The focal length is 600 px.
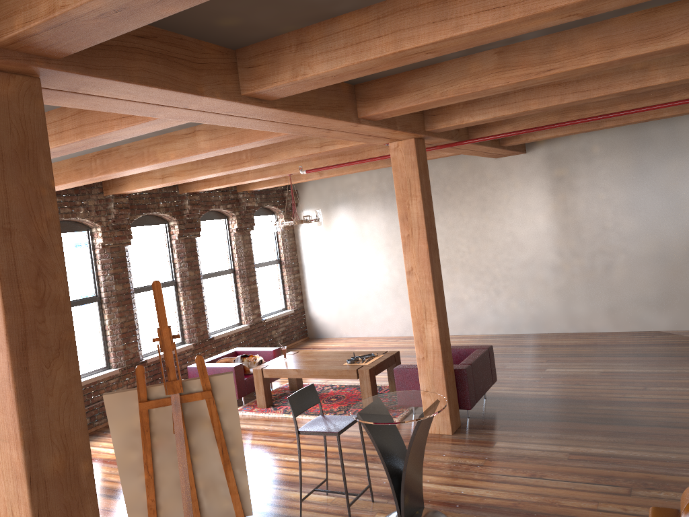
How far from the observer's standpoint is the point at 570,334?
9.83 metres

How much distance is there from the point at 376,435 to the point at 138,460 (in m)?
1.75

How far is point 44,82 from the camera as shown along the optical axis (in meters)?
2.59

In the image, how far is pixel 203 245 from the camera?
1040 centimetres

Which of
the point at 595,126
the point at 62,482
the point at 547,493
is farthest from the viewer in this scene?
the point at 595,126

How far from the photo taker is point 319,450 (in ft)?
20.4

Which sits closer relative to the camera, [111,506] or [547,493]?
[547,493]

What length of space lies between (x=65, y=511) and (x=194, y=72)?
2132 millimetres

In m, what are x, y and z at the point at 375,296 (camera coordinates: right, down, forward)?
(0.60, 1.29, 11.71)

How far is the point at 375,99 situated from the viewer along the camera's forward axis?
4.66 meters

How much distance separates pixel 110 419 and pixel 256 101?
199cm

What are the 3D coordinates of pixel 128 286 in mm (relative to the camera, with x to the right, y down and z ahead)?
(-3138, 807, 8673)

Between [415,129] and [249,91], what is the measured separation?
268cm

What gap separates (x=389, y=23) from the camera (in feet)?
9.81

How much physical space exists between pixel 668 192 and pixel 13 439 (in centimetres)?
935

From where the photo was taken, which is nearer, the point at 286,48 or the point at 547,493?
the point at 286,48

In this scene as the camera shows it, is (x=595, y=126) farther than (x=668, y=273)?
No

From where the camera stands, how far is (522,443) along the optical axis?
18.7ft

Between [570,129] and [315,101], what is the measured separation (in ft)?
16.8

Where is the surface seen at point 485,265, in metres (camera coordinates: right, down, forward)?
(2.51, 0.62, 10.60)

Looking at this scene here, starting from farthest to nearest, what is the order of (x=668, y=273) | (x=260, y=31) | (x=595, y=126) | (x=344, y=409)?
(x=668, y=273) > (x=595, y=126) > (x=344, y=409) > (x=260, y=31)

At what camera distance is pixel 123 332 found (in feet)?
27.9

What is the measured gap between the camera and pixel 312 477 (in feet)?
18.2
